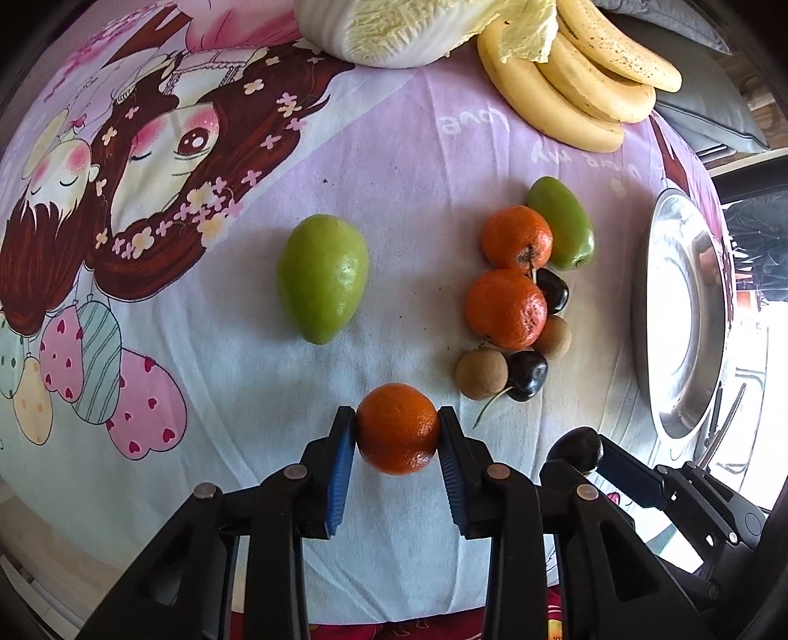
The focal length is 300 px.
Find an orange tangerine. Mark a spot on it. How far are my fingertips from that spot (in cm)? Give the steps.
Where the fingertips would meet: pixel (392, 416), depth ≈ 13.1 cm
Orange tangerine: pixel (398, 427), depth ≈ 10.5 cm
Ahead = object depth - fingertip depth = 10.5 - 13.1 = -2.6 cm
Right of the fingertips ≈ 0.2 cm
Down from the fingertips ≈ -0.3 cm
Total distance = √(ahead² + right² + down²) = √((-2.6)² + 0.2² + (-0.3)²) = 2.6 cm
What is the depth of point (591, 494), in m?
0.062
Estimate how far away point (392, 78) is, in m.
0.139
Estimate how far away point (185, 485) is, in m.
0.124
